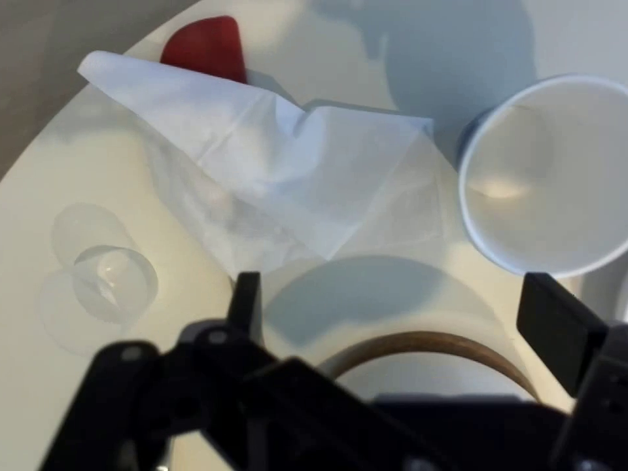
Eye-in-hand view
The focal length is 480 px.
Prompt: Distance of the tissue at <295, 157> from the lens in mm?
Response: approx. 332mm

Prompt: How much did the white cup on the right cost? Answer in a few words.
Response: Can't tell from the photo.

Prompt: distance from the tissue at <295, 157> to pixel <7, 441> in mm?
Response: approx. 406mm

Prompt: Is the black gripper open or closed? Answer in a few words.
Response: The gripper is open.

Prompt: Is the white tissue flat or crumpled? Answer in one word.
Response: Crumpled

Prompt: From the camera's point of view, is pixel <131, 283> more than 600mm away?
Response: no

